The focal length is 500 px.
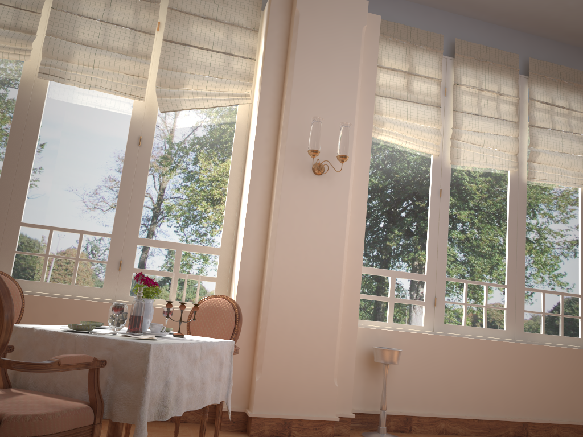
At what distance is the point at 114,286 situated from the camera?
3.81 metres

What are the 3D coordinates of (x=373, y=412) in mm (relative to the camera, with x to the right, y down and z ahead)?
(654, 1496, 4012)

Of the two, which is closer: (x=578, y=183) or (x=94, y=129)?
(x=94, y=129)

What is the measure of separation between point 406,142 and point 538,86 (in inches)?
66.0

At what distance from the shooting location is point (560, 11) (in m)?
4.92

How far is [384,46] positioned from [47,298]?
11.7ft

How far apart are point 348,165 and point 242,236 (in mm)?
984

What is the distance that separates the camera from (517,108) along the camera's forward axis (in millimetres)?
4978

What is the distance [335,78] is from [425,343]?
2307 mm

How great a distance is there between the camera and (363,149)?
13.5 feet

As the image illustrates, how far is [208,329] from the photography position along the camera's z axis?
130 inches

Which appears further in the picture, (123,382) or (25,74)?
(25,74)

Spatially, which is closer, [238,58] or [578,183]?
[238,58]

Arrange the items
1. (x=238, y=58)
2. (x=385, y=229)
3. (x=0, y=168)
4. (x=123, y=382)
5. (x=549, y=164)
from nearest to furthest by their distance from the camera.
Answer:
(x=123, y=382) < (x=0, y=168) < (x=238, y=58) < (x=385, y=229) < (x=549, y=164)

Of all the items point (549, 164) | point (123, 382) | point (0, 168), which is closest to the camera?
point (123, 382)

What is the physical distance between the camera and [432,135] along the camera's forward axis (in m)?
4.62

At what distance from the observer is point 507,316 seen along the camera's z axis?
465 centimetres

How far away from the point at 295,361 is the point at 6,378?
6.35ft

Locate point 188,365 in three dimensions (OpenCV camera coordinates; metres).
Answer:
(-0.46, 0.63, 2.27)

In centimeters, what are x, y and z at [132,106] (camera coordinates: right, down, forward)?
(-128, -95, 405)

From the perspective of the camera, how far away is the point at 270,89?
3989mm

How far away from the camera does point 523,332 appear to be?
15.3 ft

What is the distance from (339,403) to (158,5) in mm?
3413
